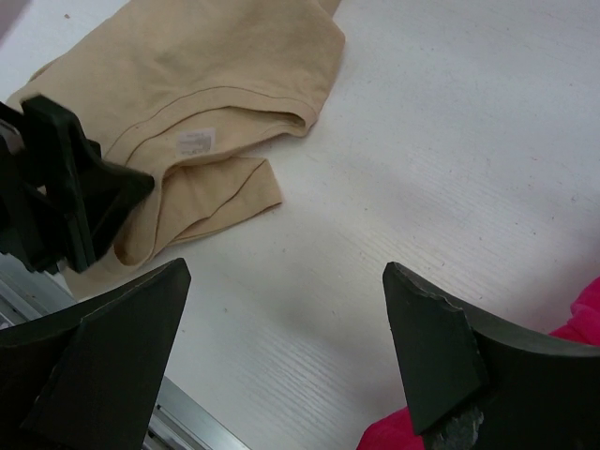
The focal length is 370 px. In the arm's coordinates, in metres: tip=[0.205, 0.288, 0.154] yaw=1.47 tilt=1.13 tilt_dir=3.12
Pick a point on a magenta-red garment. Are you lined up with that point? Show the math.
Magenta-red garment: pixel (390, 433)
Spot straight below the gripper: (321, 294)
Offset right in the image ≈ 0.044 m
Offset up in the image ≈ -0.079 m
Image right, in the arm's axes = (cos(yaw), sin(yaw)) = (cos(1.47), sin(1.47)) = (0.101, 0.995)
Image up, in the arm's axes = (-sin(yaw), cos(yaw)) = (-0.995, 0.101)
Move = offset right × image right + offset up × image up = 0.044 × (0.101, 0.995) + (-0.079) × (-0.995, 0.101) = (0.083, 0.036) m
Target = tip + move = (0.205, 0.288) + (0.083, 0.036) = (0.288, 0.324) m
Length of the move = √(0.083² + 0.036²) = 0.090 m
Lined up (within 0.02 m)? 0.090 ≥ 0.02, so no
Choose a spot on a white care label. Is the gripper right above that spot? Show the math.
White care label: pixel (194, 142)
Spot straight below the gripper: (321, 294)
Offset right in the image ≈ -0.106 m
Offset up in the image ≈ 0.127 m
Image right, in the arm's axes = (cos(yaw), sin(yaw)) = (cos(1.47), sin(1.47)) = (0.101, 0.995)
Image up, in the arm's axes = (-sin(yaw), cos(yaw)) = (-0.995, 0.101)
Move = offset right × image right + offset up × image up = -0.106 × (0.101, 0.995) + 0.127 × (-0.995, 0.101) = (-0.137, -0.093) m
Target = tip + move = (0.205, 0.288) + (-0.137, -0.093) = (0.068, 0.195) m
Length of the move = √((-0.137)² + (-0.093)²) = 0.166 m
Lined up (within 0.02 m)? 0.166 ≥ 0.02, so no
